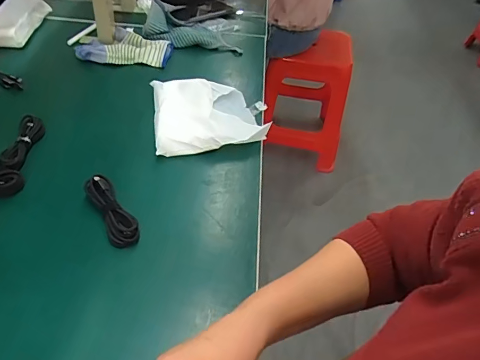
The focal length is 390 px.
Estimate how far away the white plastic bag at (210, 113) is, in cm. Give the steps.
Opposite edges: (154, 133), (271, 123)
Actual size ≈ 18.9 cm
Apparent size = √((271 − 154)² + (133 − 123)²) = 117 px
Depth = focal length × actual size ÷ apparent size = 390 × 18.9 ÷ 117 = 63.0 cm
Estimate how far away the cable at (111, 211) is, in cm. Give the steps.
Opposite edges: (94, 174), (131, 246)
Actual size ≈ 9.9 cm
Apparent size = √((131 − 94)² + (246 − 174)²) = 81 px
Depth = focal length × actual size ÷ apparent size = 390 × 9.9 ÷ 81 = 47.7 cm
